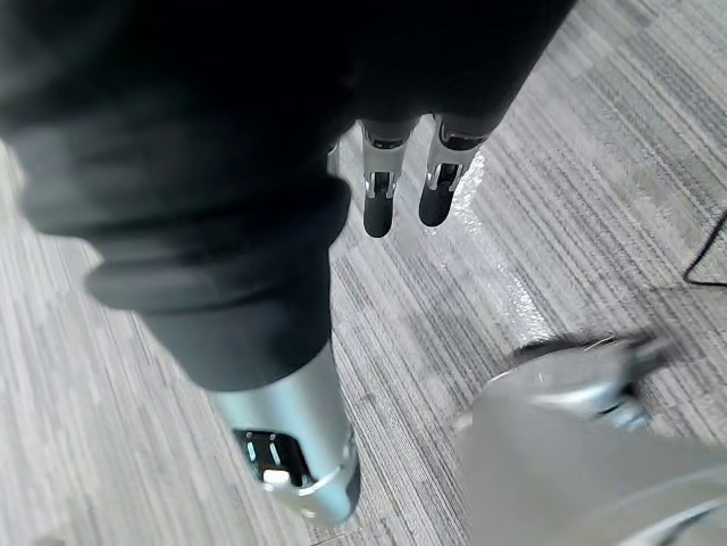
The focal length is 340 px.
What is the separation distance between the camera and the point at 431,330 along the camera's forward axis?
562mm

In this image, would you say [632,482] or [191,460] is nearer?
[632,482]

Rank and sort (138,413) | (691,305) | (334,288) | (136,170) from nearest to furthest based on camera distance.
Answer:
(136,170) < (691,305) < (334,288) < (138,413)

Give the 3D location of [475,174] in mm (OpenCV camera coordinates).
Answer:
(205, -186, 575)

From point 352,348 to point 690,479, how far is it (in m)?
0.478

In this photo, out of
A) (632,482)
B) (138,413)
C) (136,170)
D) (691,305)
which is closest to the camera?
(136,170)

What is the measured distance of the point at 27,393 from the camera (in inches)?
40.36

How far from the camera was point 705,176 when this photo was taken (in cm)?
46.7

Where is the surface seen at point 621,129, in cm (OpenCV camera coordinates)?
(40.3, -23.4, 51.0)

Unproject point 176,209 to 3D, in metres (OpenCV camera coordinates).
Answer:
(-0.024, -0.011, 0.048)

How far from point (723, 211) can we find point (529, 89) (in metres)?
0.323

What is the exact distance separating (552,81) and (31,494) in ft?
5.340

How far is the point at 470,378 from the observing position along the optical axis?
52.8 cm

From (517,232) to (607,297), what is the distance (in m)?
0.154

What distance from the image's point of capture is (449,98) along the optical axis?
0.069 meters

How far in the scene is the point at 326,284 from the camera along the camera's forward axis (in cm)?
7.0

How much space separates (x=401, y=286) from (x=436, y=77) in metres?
0.534

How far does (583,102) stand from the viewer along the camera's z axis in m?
0.531

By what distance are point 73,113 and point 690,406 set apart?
647 mm

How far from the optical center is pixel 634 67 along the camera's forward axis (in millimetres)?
512

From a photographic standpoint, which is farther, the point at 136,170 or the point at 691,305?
the point at 691,305

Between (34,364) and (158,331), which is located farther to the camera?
(34,364)

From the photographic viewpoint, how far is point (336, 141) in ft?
0.214
